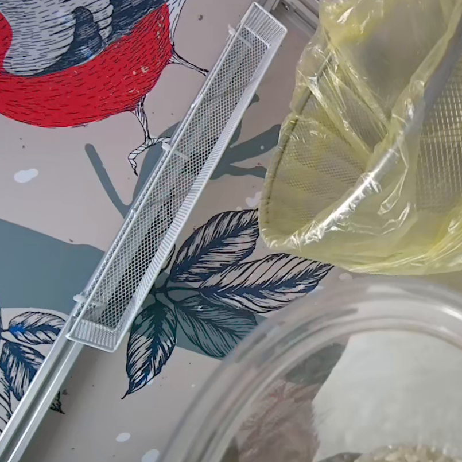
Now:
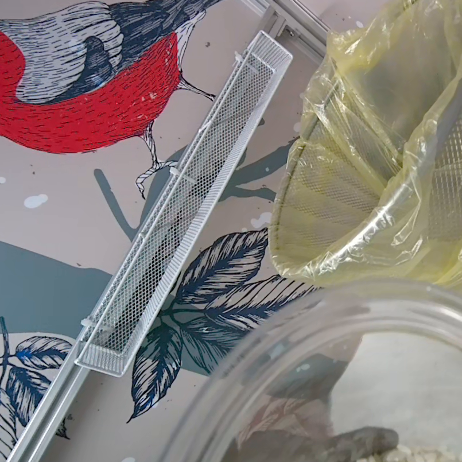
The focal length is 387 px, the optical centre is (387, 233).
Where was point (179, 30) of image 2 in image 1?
[171, 2]
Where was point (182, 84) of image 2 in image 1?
[175, 58]
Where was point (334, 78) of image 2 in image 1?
[328, 50]
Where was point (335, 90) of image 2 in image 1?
[328, 62]
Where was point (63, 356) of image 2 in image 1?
[57, 331]
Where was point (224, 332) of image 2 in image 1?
[218, 311]
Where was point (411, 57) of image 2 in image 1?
[406, 27]
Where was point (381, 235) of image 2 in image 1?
[367, 202]
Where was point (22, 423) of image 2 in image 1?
[17, 397]
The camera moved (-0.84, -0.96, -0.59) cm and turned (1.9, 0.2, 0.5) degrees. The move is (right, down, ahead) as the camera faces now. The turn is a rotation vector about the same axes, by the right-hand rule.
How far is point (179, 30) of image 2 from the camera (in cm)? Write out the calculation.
Same point in image 1: (171, 2)
Lens distortion: small, but non-square pixels can throw off triangulation
Depth ≈ 57.4 cm
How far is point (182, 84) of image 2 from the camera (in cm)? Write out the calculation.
Same point in image 1: (175, 58)
Lens distortion: small, but non-square pixels can throw off triangulation
Depth ≈ 57.8 cm
